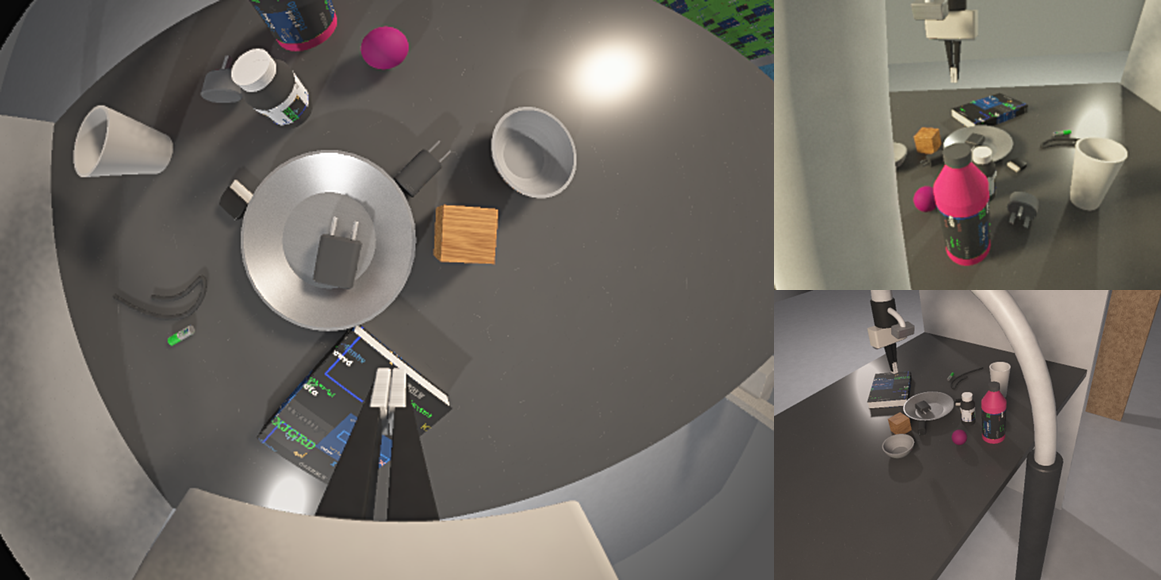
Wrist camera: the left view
[request] For alignment with the plug at pixel <236, 201>, how should the TCP move sideways and vertically in the tool frame? No need to be exact. Don't use digits.
[reply] left fifteen centimetres, then up ten centimetres
[request] How far is the block from the end effector fingertips? No need to be exact. Don't use digits.
[reply] thirteen centimetres
[request] Relative to my gripper, is the bowl at pixel <534, 152> on the left or the right?
[reply] right
